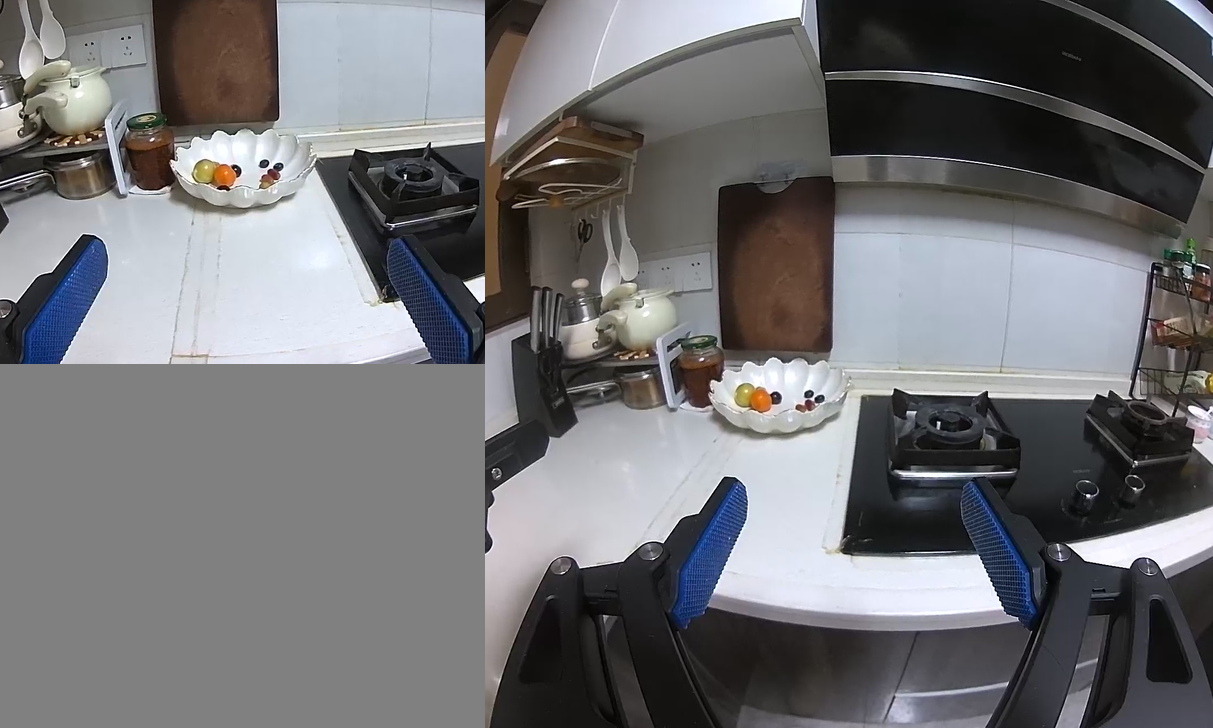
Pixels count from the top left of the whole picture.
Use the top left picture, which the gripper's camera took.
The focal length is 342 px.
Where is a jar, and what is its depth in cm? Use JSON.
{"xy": [150, 151], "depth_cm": 65.6}
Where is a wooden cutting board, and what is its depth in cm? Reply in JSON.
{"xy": [215, 37], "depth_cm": 71.5}
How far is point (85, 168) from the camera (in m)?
0.641
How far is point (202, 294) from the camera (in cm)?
41.9
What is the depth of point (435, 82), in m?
0.802
